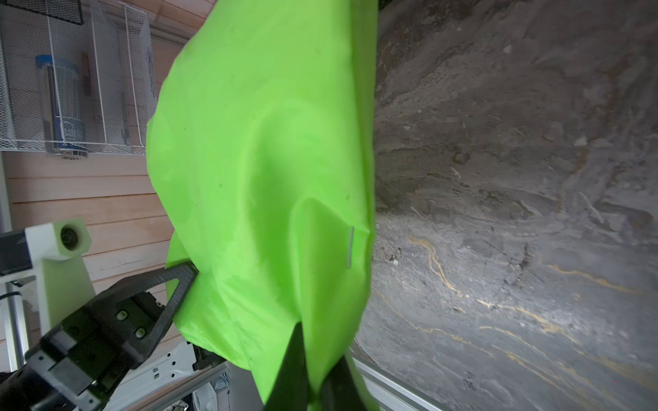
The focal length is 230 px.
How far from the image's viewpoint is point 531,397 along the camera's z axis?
0.665ft

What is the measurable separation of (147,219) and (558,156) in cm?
78.1

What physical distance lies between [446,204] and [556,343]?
0.436 ft

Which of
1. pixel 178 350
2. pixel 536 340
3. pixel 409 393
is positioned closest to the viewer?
pixel 536 340

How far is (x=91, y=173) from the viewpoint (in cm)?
53.3

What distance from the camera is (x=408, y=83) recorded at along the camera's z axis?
25.2 centimetres

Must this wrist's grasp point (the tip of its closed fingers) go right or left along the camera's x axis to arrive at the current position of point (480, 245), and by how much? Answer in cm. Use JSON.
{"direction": "right", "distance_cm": 15.3}

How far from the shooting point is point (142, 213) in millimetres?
605

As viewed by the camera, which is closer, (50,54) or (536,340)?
(536,340)

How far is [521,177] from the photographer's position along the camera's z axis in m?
0.193

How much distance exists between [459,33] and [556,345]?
26.4 cm

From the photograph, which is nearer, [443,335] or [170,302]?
[170,302]

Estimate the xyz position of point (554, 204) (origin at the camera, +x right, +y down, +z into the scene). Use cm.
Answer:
(18.5, 0.1, 18.0)

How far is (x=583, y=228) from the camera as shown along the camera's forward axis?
0.559ft

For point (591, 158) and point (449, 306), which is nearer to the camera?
point (591, 158)

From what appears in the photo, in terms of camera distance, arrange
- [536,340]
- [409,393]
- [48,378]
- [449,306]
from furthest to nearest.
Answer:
[409,393] > [449,306] > [536,340] > [48,378]

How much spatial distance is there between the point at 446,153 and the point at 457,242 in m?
0.084

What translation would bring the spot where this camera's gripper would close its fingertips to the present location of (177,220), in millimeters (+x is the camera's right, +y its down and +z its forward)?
(-132, -36, 119)

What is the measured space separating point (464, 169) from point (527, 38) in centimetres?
10.3

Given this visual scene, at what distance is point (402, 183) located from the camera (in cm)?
26.9

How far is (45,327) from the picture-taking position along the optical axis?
164mm

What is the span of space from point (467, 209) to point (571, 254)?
0.075 m

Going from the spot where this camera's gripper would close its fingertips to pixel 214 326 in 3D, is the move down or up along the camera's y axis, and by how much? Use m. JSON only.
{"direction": "down", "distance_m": 0.053}

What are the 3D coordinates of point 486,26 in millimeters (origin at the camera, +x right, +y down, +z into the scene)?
(145, -143, 199)

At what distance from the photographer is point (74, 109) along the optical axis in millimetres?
473

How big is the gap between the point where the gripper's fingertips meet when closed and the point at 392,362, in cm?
27.3

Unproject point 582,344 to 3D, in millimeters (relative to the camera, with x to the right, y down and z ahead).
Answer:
(202, 101, 177)
